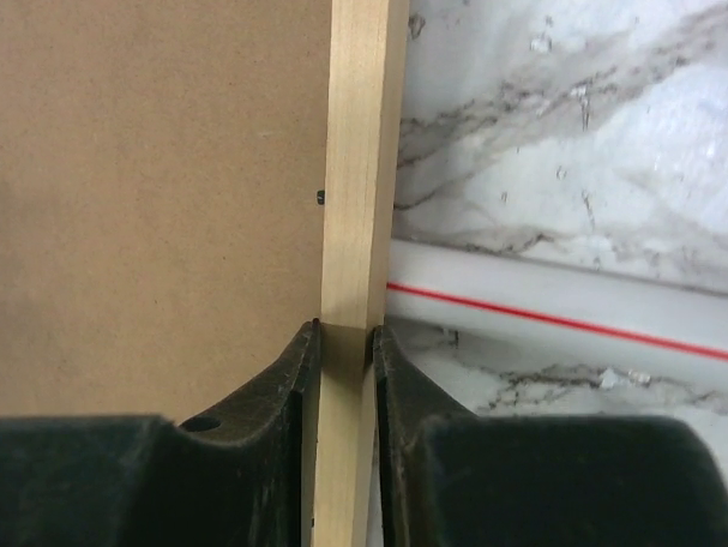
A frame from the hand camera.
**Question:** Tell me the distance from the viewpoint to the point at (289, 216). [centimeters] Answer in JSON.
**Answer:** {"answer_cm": 15.4}

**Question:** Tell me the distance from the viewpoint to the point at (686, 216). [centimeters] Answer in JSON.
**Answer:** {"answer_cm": 13.5}

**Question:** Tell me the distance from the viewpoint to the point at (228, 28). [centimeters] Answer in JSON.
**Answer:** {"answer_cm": 14.9}

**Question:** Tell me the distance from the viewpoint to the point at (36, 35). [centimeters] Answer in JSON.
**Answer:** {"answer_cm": 17.4}

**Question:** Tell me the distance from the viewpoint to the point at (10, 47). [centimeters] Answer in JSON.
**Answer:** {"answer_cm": 17.9}

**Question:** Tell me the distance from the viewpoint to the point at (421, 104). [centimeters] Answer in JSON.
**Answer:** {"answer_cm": 15.9}

